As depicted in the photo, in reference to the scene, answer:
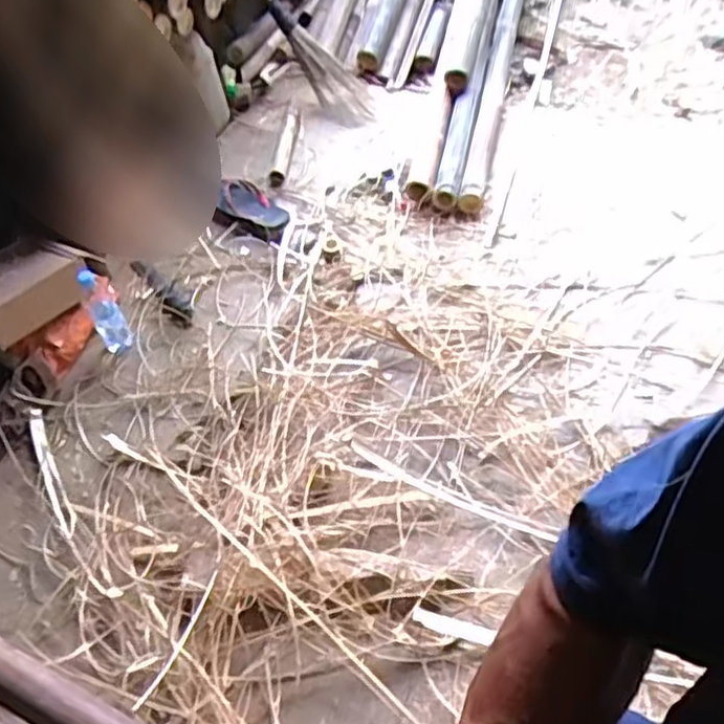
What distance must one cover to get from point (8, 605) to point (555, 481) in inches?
43.05

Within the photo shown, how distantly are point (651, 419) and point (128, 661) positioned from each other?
1123mm

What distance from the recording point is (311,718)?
1259 millimetres

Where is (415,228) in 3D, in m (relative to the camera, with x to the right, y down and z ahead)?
(0.139, -0.345, 1.910)

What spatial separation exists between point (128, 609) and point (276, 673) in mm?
305

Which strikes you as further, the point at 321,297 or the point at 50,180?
the point at 50,180

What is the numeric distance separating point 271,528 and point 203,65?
4.339 feet

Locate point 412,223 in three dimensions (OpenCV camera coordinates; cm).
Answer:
(13.1, -36.0, 191.7)

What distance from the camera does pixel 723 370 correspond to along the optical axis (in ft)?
5.223

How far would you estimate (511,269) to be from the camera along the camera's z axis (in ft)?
6.050

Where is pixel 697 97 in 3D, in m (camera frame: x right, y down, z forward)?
(1.004, -0.790, 2.207)

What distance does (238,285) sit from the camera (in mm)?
1824

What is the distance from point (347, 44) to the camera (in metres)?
2.429

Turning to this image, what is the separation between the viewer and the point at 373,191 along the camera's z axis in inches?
79.22

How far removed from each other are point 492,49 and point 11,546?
1.912 m

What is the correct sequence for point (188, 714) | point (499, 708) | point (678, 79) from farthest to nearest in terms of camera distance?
point (678, 79), point (188, 714), point (499, 708)

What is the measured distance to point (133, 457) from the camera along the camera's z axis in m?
1.562

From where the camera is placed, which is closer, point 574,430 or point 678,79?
point 574,430

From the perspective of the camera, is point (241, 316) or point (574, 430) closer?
point (574, 430)

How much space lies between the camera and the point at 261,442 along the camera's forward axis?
154.6 centimetres

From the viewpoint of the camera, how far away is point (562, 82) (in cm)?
229.9

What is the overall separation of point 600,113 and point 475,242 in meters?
0.709

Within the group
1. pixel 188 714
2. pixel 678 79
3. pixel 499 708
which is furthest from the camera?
pixel 678 79
